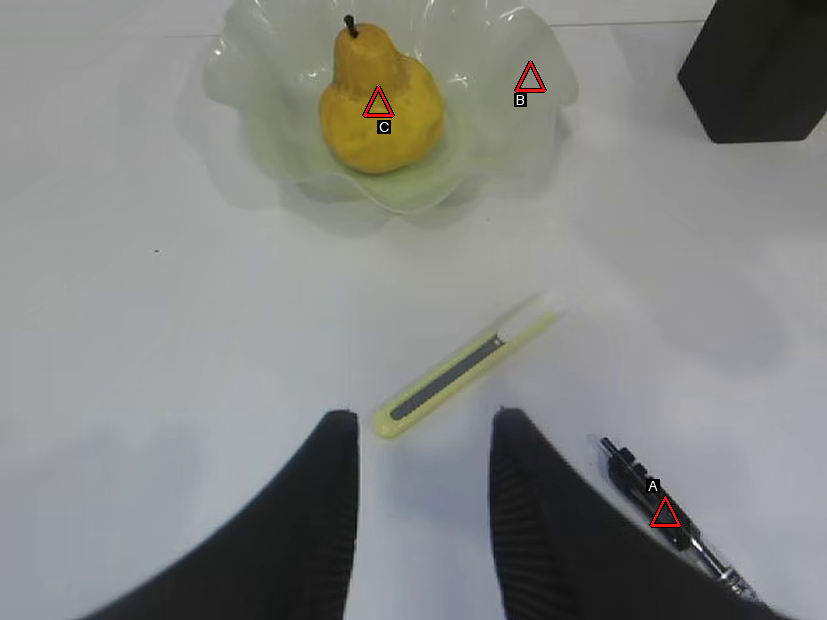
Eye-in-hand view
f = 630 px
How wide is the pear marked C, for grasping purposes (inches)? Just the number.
2.7
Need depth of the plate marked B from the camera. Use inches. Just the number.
15.9
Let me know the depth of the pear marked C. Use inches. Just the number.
13.9
